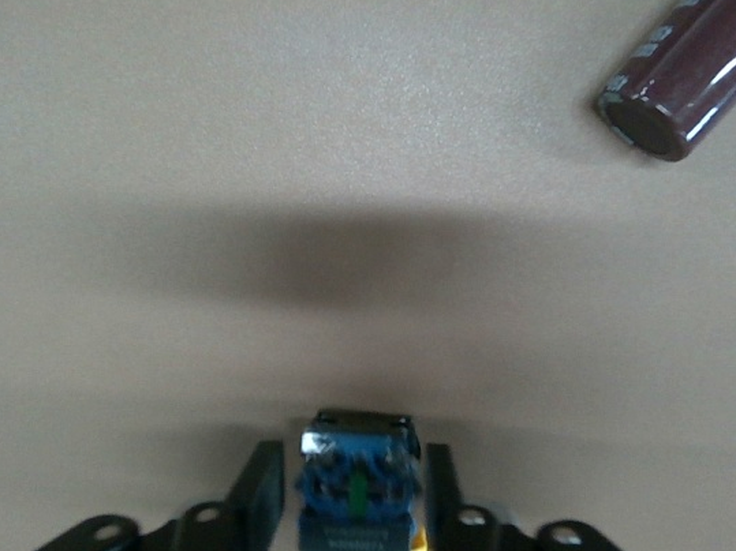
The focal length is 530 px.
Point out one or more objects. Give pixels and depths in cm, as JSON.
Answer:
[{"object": "button", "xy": [357, 491], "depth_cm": 15.0}]

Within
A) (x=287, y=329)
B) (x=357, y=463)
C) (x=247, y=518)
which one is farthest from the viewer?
(x=287, y=329)

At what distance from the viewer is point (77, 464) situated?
18.4 centimetres

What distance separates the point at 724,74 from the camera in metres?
0.128

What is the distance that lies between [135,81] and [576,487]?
7.61 inches

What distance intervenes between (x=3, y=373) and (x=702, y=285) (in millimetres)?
231

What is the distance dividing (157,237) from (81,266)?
2.7cm

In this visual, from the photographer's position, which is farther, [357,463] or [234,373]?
[234,373]

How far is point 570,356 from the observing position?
0.168m

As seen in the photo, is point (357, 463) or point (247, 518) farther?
point (357, 463)

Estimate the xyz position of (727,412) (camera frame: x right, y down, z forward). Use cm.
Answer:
(11.9, 4.6, 16.9)

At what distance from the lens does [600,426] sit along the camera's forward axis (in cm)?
17.2

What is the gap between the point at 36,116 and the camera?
16.5 cm

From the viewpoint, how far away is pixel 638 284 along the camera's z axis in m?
0.163

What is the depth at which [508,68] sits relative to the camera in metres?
0.155

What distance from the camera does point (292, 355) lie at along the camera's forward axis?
0.569ft

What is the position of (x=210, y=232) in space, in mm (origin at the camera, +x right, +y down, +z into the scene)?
(-49, -13, 168)

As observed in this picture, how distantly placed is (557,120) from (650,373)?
0.087m
